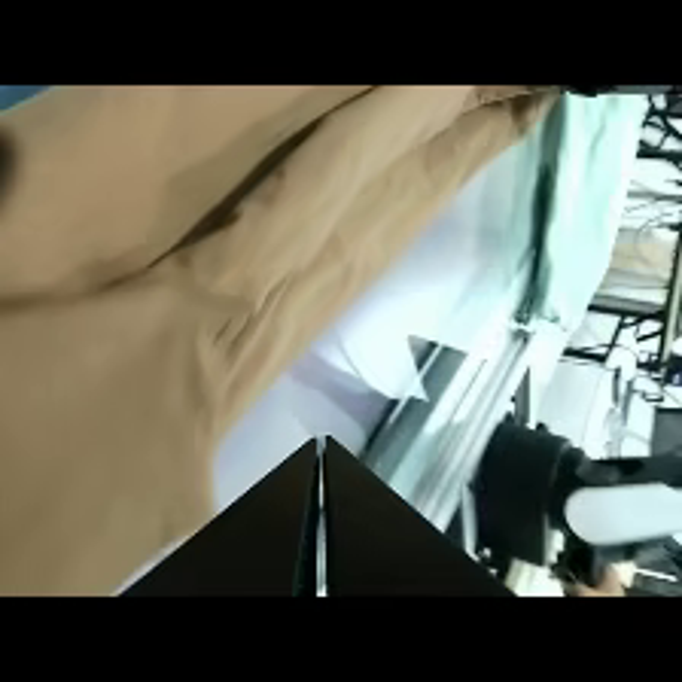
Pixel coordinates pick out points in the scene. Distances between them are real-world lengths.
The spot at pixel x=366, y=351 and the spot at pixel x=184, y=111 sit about 272 millimeters from each other.
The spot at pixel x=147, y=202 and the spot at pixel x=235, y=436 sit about 166 millimeters from each other.
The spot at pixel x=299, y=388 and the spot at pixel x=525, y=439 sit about 347 millimeters from each other.
